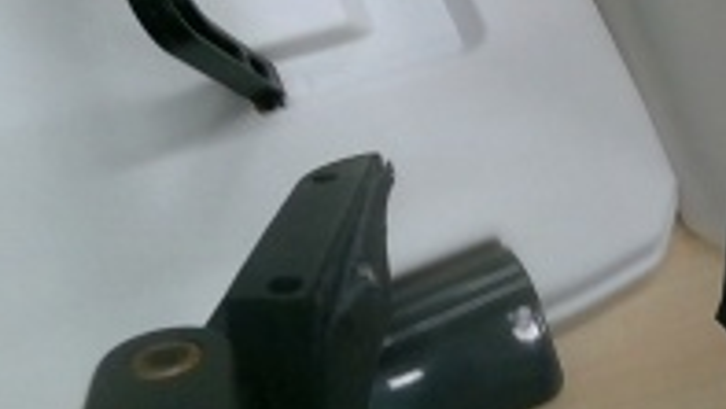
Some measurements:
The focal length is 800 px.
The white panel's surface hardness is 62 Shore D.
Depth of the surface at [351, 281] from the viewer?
3.3 inches
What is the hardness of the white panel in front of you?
62 Shore D
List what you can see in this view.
dark gripper parts, white panel, tan surface
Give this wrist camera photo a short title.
Dark gripper parts over a smooth white panel.
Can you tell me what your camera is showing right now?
Dark plastic gripper parts are seen in front of a large white panel with a rounded corner, with a light tan surface visible at the lower right.
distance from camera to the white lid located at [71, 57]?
7.2 inches
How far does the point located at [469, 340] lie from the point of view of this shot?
6.5 inches
